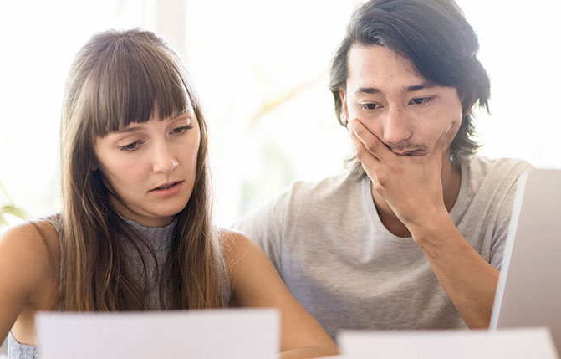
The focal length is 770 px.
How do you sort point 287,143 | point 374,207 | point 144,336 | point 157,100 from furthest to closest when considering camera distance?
point 287,143, point 374,207, point 157,100, point 144,336

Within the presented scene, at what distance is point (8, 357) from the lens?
135cm

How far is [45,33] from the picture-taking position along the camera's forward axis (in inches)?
91.2

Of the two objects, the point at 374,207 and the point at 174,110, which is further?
the point at 374,207

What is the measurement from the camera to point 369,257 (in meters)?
1.50

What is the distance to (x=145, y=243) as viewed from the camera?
136cm

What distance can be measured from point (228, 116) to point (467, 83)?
1252 millimetres

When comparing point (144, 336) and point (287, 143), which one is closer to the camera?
point (144, 336)

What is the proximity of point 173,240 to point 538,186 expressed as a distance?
0.73 metres

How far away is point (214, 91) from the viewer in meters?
2.58

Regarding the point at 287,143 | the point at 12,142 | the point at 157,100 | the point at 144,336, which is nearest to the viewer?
the point at 144,336

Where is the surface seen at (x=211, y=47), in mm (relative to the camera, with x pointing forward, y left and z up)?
(2572, 233, 443)

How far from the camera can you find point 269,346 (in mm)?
642

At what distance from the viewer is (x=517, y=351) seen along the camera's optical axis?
0.67 m

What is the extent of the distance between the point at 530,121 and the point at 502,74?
0.22m

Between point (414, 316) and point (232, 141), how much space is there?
1.29 meters

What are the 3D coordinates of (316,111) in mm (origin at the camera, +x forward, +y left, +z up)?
(2757, -129, 243)

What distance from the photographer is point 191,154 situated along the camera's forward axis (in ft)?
4.21

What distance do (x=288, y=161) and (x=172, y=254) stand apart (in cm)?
138

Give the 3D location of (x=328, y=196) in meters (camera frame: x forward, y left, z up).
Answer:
(1.59, -0.10, -0.03)

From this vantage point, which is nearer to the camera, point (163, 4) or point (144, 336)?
point (144, 336)

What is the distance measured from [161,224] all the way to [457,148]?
2.08 ft

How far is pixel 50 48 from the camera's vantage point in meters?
2.32
